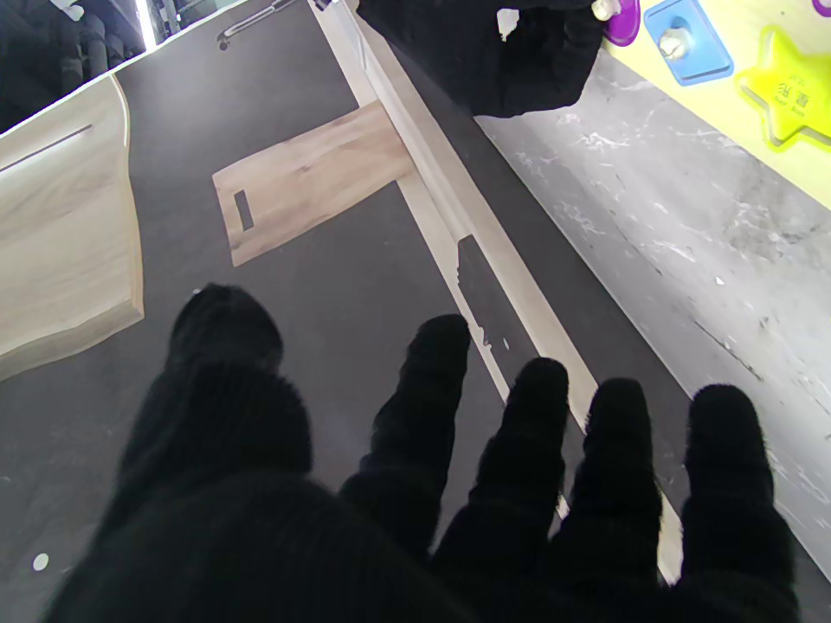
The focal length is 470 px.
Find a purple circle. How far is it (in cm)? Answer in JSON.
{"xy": [621, 31], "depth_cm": 23.7}
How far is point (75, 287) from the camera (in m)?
0.714
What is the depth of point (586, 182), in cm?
36.4
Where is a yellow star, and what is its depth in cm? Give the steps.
Position in the image: (791, 85)
Edge pixels: (787, 148), (795, 46)
Span in the image = √((795 − 787)² + (148 − 46)²) = 102 px
Actual span ≈ 3.7 cm
Distance = focal length × actual span / span in the image = 470 × 3.7 / 102 = 17.0 cm
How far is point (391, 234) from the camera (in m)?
0.654
